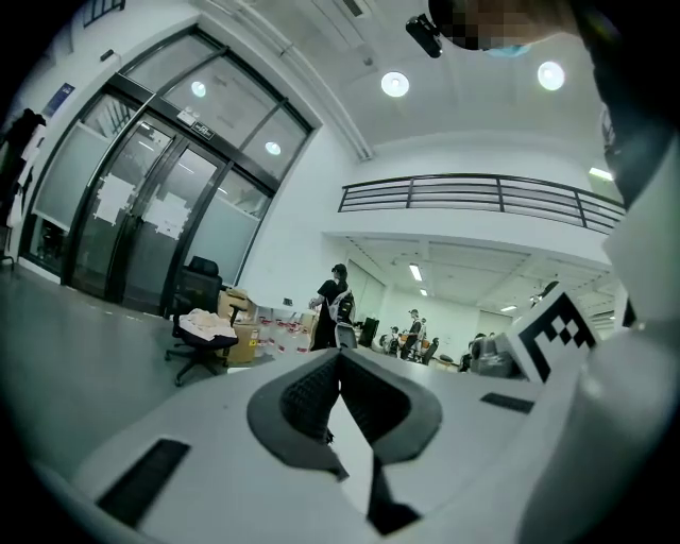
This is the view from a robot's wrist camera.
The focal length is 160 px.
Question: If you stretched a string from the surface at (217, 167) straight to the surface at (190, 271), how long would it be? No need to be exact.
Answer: It's about 1.7m.

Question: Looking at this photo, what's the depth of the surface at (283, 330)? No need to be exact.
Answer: The depth is 2.2m.

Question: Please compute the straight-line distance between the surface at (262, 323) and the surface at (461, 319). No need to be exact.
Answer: About 6.3m apart.

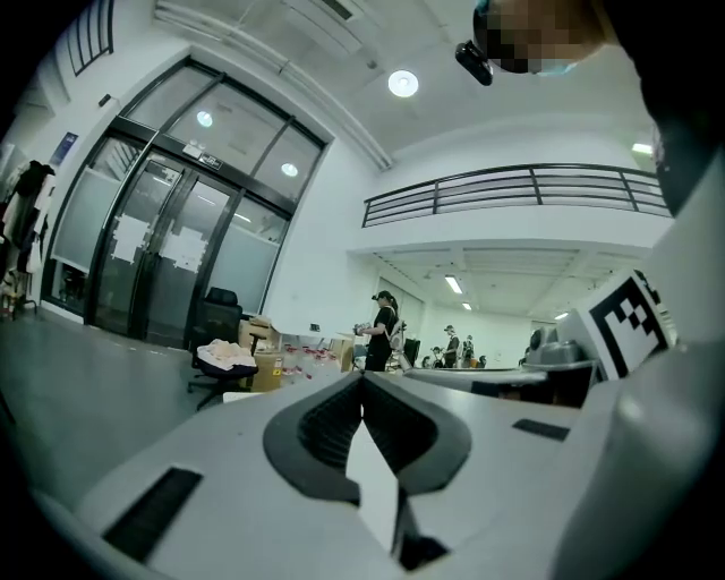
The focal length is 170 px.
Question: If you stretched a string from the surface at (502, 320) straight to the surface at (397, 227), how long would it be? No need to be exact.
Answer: It's about 5.0m.

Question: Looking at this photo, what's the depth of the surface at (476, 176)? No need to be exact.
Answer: The depth is 2.1m.

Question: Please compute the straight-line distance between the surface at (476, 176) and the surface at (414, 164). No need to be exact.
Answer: About 1.5m apart.

